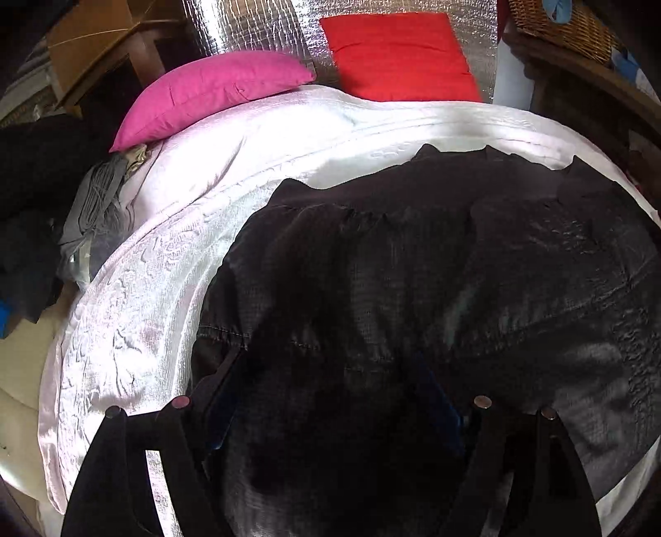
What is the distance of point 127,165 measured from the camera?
34.2 cm

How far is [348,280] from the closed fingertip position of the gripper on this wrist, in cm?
3.9

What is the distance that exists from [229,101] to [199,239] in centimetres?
26.3

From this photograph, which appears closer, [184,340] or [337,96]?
[184,340]

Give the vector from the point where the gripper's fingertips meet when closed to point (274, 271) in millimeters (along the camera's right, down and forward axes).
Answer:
(-30, -42, 8)

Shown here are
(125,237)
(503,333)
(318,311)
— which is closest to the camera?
(503,333)

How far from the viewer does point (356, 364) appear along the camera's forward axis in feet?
0.369

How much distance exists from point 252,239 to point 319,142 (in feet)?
0.876

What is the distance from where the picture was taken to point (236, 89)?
0.294 metres

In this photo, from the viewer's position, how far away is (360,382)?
10.7 centimetres

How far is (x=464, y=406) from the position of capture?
6.6 centimetres

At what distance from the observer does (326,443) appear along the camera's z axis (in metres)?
0.091

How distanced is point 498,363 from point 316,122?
401 millimetres

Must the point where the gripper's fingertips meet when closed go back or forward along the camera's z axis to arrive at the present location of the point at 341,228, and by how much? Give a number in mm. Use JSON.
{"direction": "forward", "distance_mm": 26}

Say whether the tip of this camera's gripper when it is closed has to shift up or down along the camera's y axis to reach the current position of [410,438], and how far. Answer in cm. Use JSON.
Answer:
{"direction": "down", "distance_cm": 2.9}

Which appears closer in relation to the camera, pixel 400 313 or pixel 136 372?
pixel 400 313

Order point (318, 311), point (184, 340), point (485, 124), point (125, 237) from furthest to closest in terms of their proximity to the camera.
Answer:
point (125, 237) > point (485, 124) > point (184, 340) > point (318, 311)

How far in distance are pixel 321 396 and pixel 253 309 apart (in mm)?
57

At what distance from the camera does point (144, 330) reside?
0.207 metres

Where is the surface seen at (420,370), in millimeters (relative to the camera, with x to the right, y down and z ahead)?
(36, 34, 91)

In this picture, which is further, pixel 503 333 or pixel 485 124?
pixel 485 124

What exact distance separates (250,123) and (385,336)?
0.402 m

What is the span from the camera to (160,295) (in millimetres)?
230

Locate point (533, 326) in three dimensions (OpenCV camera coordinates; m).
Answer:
(0.098, 0.020, 0.090)

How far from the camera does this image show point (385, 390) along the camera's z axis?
10.3cm

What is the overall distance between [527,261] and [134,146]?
0.599 metres

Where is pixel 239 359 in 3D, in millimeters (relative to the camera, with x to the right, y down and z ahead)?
(-38, 32, 99)
